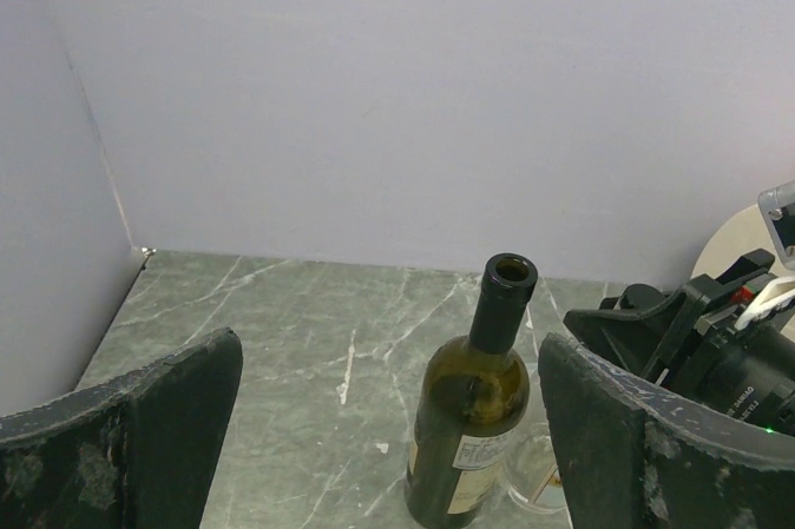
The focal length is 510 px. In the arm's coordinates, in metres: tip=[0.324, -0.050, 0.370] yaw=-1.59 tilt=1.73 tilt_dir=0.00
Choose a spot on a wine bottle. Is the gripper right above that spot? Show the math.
Wine bottle: at (474, 391)
Spot straight below the gripper: below the picture
Error right in the picture ≈ 0.063 m
Error up in the picture ≈ 0.099 m
Picture right, in the arm's axes = (cos(yaw), sin(yaw)) = (cos(-1.59), sin(-1.59)) = (-0.019, -1.000)
Picture up, in the arm's axes = (-sin(yaw), cos(yaw)) = (1.000, -0.019)
Move = error right * picture right + error up * picture up = 0.063 * (-0.019, -1.000) + 0.099 * (1.000, -0.019) = (0.098, -0.065) m
Target = tip + move = (0.324, -0.050) + (0.098, -0.065) = (0.422, -0.115) m
Distance to move = sqrt(0.098^2 + (-0.065)^2) = 0.118 m
Lined up (within 0.02 m)? 0.118 >= 0.02, so no
